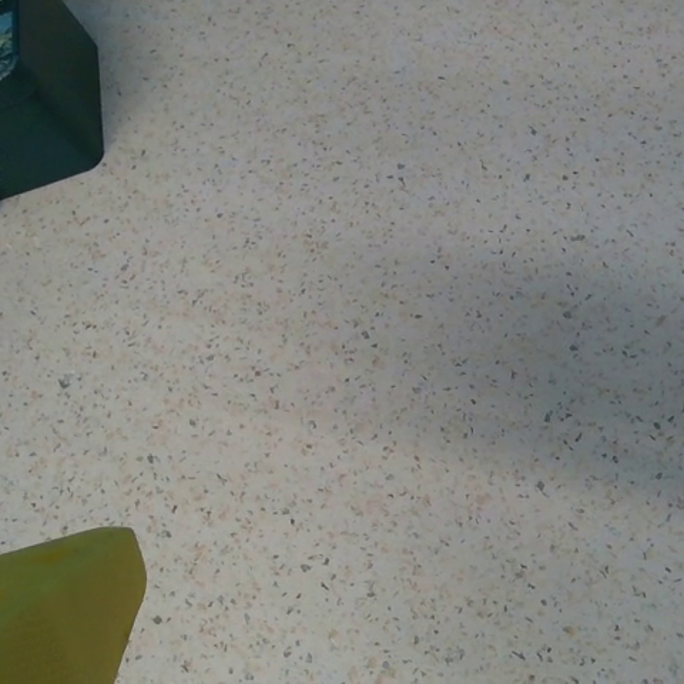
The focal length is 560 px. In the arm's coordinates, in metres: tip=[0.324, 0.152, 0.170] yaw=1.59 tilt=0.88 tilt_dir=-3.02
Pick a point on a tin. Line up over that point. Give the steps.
Tin: pixel (30, 100)
Spot straight below the gripper: (465, 576)
Offset right in the picture: about -0.224 m
Offset up in the picture: about 0.244 m
Picture right, in the arm's axes = (cos(yaw), sin(yaw)) = (cos(1.59), sin(1.59)) = (-0.019, 1.000)
Picture up, in the arm's axes = (-sin(yaw), cos(yaw)) = (-1.000, -0.019)
Move = offset right * picture right + offset up * picture up = -0.224 * (-0.019, 1.000) + 0.244 * (-1.000, -0.019) = (-0.240, -0.229) m
Target = tip + move = (0.324, 0.152) + (-0.240, -0.229) = (0.084, -0.077) m
Length of the move = sqrt((-0.240)^2 + (-0.229)^2) = 0.332 m
Lined up already (within 0.02 m)? 0.332 >= 0.02, so no
